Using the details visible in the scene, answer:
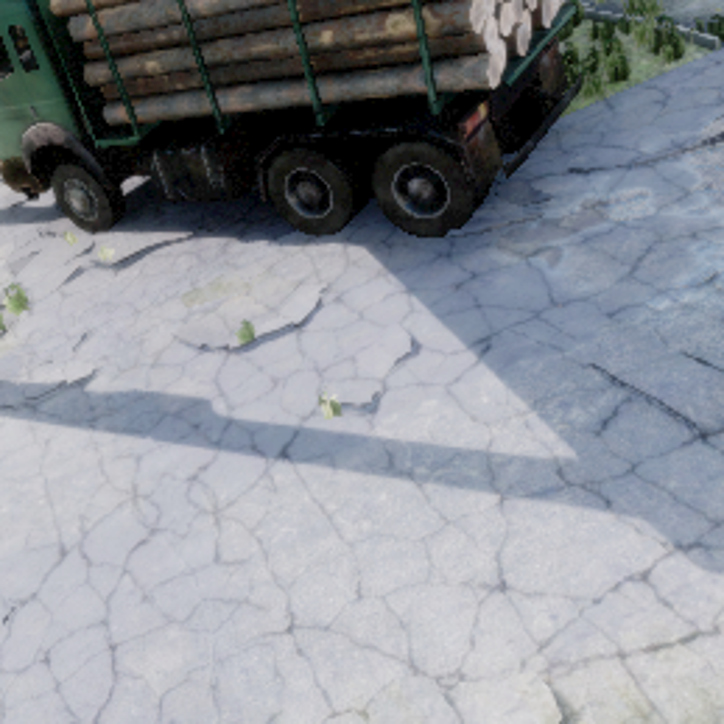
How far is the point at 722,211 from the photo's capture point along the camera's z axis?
34.1ft

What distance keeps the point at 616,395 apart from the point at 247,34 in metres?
5.88

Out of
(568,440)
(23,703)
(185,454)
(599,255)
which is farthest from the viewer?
(599,255)

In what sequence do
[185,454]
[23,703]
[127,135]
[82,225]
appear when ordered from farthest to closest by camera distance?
[82,225] → [127,135] → [185,454] → [23,703]

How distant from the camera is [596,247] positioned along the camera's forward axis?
10402mm

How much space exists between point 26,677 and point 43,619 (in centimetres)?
63

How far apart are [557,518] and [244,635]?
260 cm

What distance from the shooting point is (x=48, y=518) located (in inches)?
339

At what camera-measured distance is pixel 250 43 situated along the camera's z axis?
10.6 m

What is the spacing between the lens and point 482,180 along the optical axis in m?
10.8

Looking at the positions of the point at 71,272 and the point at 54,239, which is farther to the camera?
the point at 54,239

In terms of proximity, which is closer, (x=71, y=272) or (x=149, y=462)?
(x=149, y=462)

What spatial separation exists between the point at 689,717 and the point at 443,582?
1863 mm

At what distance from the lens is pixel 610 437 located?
26.1 ft

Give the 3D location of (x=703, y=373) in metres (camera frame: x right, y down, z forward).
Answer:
(2.76, 0.15, 8.32)

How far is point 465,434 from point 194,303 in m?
4.68

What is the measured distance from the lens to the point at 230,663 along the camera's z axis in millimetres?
6703

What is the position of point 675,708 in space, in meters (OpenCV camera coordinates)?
(1.86, 2.16, 5.85)

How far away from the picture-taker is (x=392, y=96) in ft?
33.8

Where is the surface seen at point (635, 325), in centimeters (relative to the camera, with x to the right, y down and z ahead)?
(242, -28, 906)

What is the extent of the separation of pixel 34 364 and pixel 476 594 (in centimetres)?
698

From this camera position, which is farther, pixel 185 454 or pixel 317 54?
pixel 317 54

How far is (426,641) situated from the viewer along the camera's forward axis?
6.57 m
